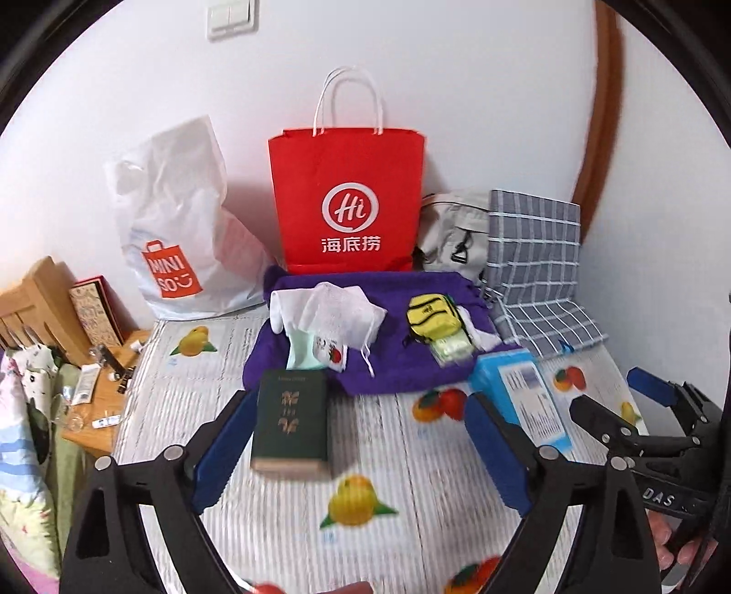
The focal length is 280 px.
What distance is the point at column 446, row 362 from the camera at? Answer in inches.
The distance from the camera to the point at column 446, row 362 is 14.7 in.
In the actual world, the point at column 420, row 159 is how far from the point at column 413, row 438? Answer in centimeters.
distance from the point at column 420, row 159 to the point at column 413, row 438 is roughly 38.9 cm
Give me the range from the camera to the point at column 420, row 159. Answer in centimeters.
The point at column 420, row 159 lies at roughly 36.7 cm from the camera.
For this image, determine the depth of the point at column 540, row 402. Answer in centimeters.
The estimated depth of the point at column 540, row 402 from the camera is 28.9 cm.
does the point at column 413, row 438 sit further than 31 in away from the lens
no
